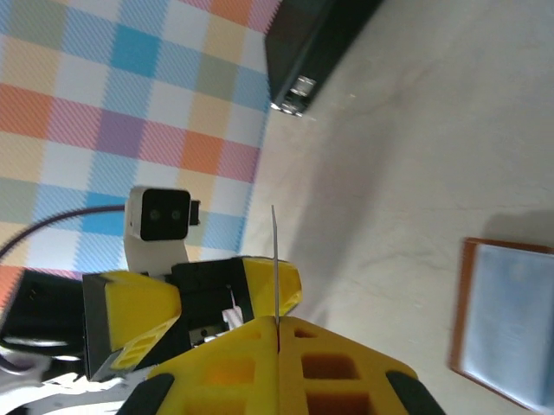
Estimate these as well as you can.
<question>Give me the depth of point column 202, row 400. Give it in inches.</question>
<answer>Around 2.3 inches.</answer>
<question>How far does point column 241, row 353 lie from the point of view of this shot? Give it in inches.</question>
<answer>Around 2.8 inches.</answer>
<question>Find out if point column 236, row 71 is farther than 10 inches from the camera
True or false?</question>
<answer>True.</answer>
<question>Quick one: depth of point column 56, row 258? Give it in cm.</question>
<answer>Around 70.5 centimetres.</answer>
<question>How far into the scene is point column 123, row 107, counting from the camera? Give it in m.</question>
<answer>Around 0.717 metres.</answer>
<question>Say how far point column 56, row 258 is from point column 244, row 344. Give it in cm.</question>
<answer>Around 77.6 centimetres.</answer>
